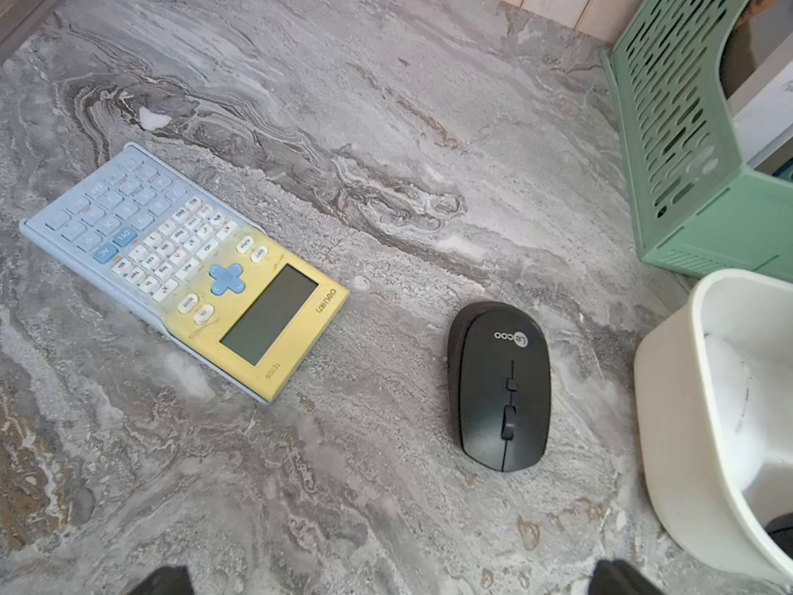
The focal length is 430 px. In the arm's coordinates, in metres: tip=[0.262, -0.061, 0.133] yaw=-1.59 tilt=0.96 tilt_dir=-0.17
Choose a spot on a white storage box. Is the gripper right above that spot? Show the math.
White storage box: pixel (774, 368)
Going straight down, the gripper lands at: (334, 573)
Offset right in the picture ≈ 0.314 m
Offset up in the picture ≈ 0.124 m
Picture right, in the arm's axes = (cos(yaw), sin(yaw)) = (cos(-1.59), sin(-1.59)) = (-0.019, -1.000)
Picture up, in the arm's axes = (-sin(yaw), cos(yaw)) = (1.000, -0.019)
Move = offset right × picture right + offset up × picture up = 0.314 × (-0.019, -1.000) + 0.124 × (1.000, -0.019) = (0.118, -0.316) m
Goal = tip + move = (0.262, -0.061) + (0.118, -0.316) = (0.380, -0.377) m
Distance to move = √(0.118² + (-0.316)²) = 0.337 m
Lined up (within 0.02 m)? 0.337 ≥ 0.02, so no
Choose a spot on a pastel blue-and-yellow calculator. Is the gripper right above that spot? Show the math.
Pastel blue-and-yellow calculator: pixel (138, 229)
Going straight down, the gripper lands at: (334, 573)
Offset right in the picture ≈ -0.120 m
Offset up in the picture ≈ 0.159 m
Picture right, in the arm's axes = (cos(yaw), sin(yaw)) = (cos(-1.59), sin(-1.59)) = (-0.019, -1.000)
Picture up, in the arm's axes = (-sin(yaw), cos(yaw)) = (1.000, -0.019)
Move = offset right × picture right + offset up × picture up = -0.120 × (-0.019, -1.000) + 0.159 × (1.000, -0.019) = (0.161, 0.117) m
Goal = tip + move = (0.262, -0.061) + (0.161, 0.117) = (0.423, 0.056) m
Distance to move = √(0.161² + 0.117²) = 0.199 m
Lined up (within 0.02 m)? 0.199 ≥ 0.02, so no
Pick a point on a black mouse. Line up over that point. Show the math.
Black mouse: pixel (500, 387)
Going straight down, the gripper lands at: (334, 573)
Offset right in the picture ≈ 0.082 m
Offset up in the picture ≈ 0.085 m
Picture right, in the arm's axes = (cos(yaw), sin(yaw)) = (cos(-1.59), sin(-1.59)) = (-0.019, -1.000)
Picture up, in the arm's axes = (-sin(yaw), cos(yaw)) = (1.000, -0.019)
Move = offset right × picture right + offset up × picture up = 0.082 × (-0.019, -1.000) + 0.085 × (1.000, -0.019) = (0.083, -0.084) m
Goal = tip + move = (0.262, -0.061) + (0.083, -0.084) = (0.345, -0.145) m
Distance to move = √(0.083² + (-0.084)²) = 0.118 m
Lined up before moving (within 0.02 m)? 0.118 ≥ 0.02, so no
